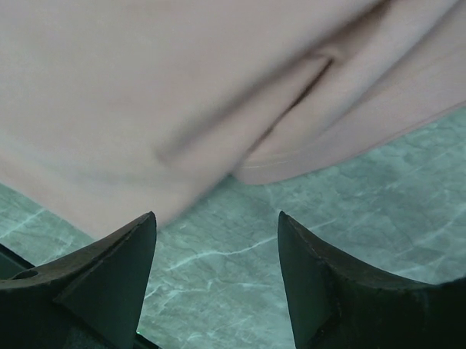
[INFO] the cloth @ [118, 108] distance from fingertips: 103 millimeters
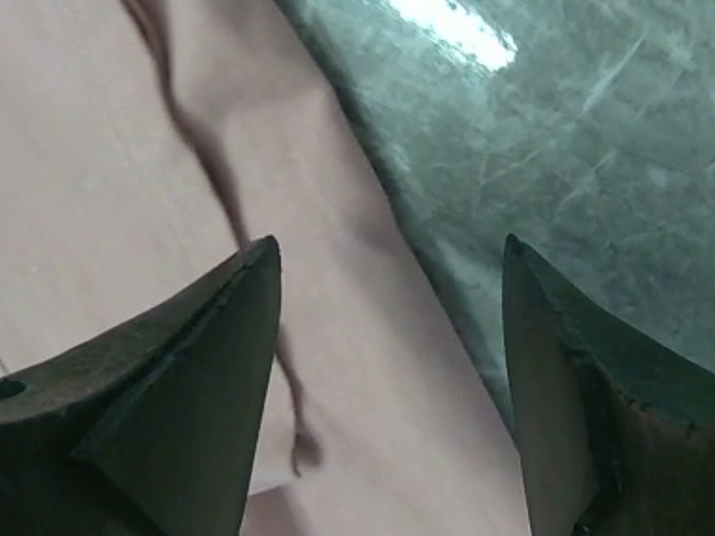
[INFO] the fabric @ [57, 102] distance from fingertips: 105 millimeters
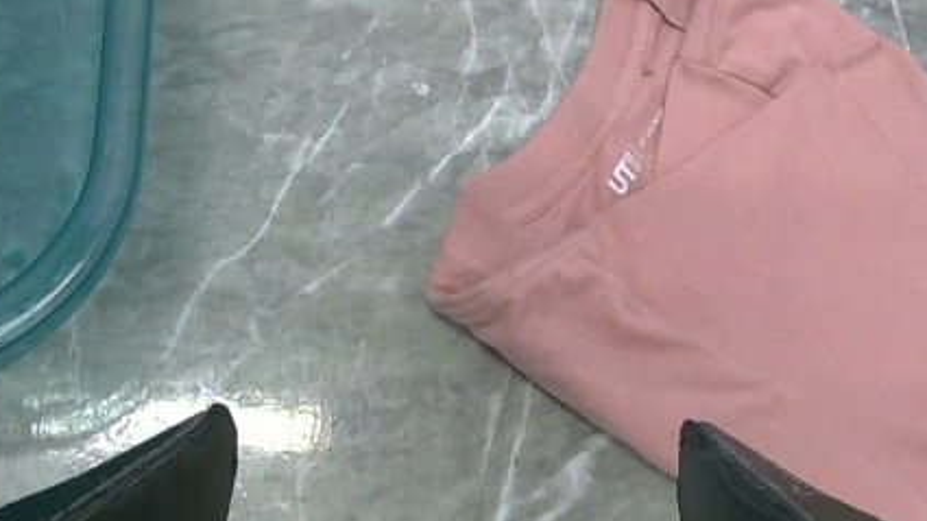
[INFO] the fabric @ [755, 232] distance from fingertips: 275 millimeters
